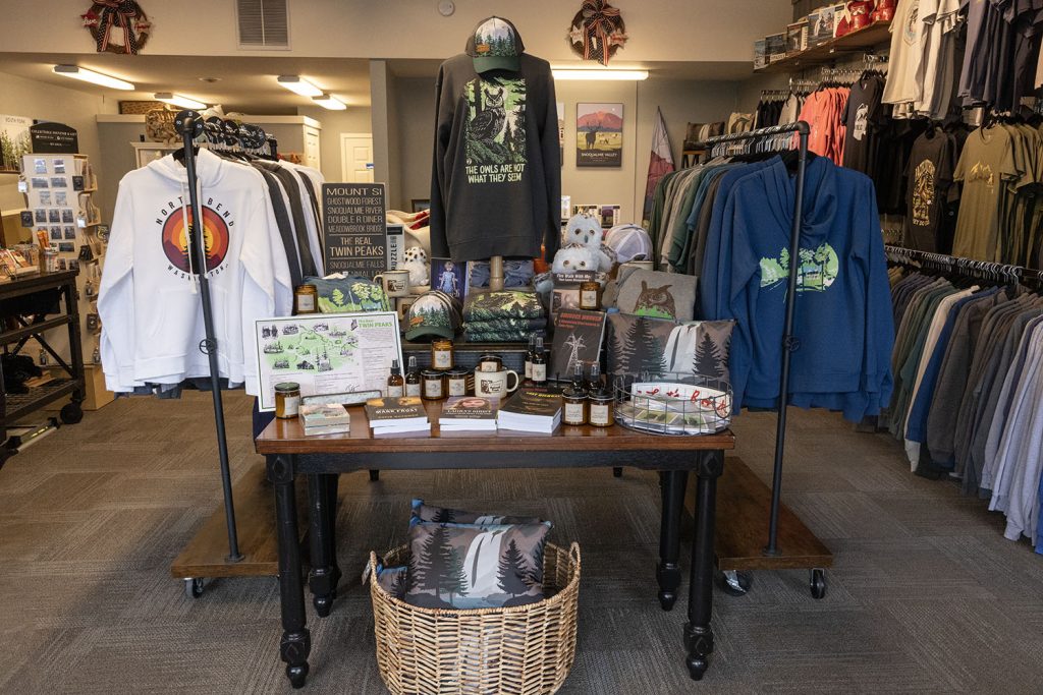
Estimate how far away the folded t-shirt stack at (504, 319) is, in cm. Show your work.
Endpoints: (462, 316), (546, 316)
Physical size: about 27.8 cm
Apparent size = 546 - 462 = 84 px
Focal length: about 760 px
Depth = focal length * physical size / apparent size = 760 * 27.8 / 84 = 251.5 cm
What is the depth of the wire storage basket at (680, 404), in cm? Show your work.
Endpoints: (616, 401), (732, 407)
Physical size: about 32.0 cm
Apparent size = sqrt((732 - 616)^2 + (407 - 401)^2) = 116 px
Depth = focal length * physical size / apparent size = 760 * 32.0 / 116 = 209.7 cm
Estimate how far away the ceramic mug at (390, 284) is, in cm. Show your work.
Endpoints: (375, 279), (409, 279)
Physical size: about 12.3 cm
Apparent size = 409 - 375 = 34 px
Depth = focal length * physical size / apparent size = 760 * 12.3 / 34 = 274.9 cm
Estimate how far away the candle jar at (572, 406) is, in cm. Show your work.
Endpoints: (574, 389), (573, 426)
Physical size: about 10.2 cm
Apparent size = sqrt((574 - 573)^2 + (426 - 389)^2) = 37 px
Depth = focal length * physical size / apparent size = 760 * 10.2 / 37 = 209.5 cm
